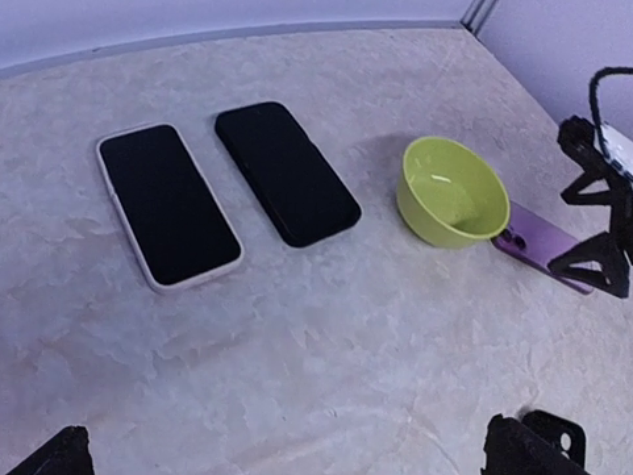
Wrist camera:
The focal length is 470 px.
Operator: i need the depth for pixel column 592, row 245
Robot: 34.6 centimeters
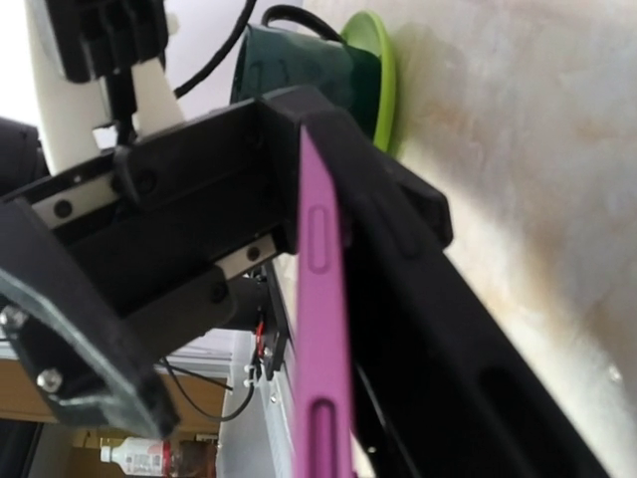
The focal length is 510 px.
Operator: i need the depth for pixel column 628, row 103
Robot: 12.6 centimeters
